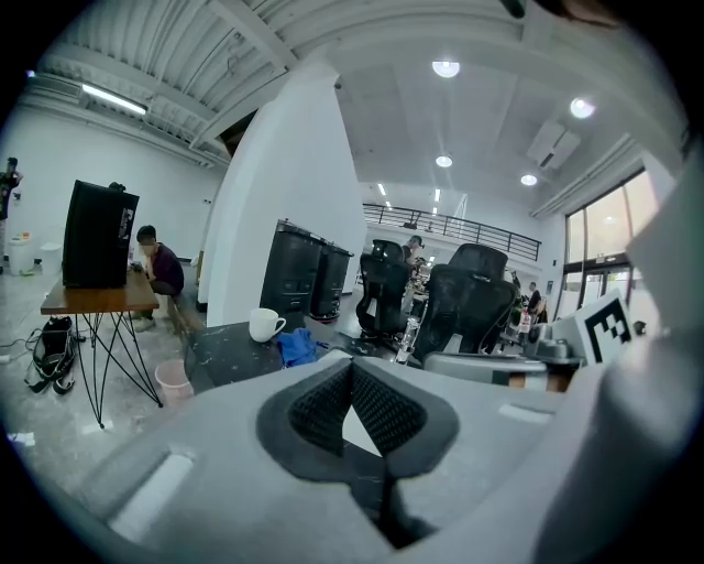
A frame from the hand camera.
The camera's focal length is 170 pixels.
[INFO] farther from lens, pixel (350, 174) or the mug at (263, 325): pixel (350, 174)
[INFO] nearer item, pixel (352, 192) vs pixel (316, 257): pixel (316, 257)
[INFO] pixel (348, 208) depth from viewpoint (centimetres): 321
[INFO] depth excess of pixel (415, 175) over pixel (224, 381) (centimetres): 498
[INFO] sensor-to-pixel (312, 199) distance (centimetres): 208
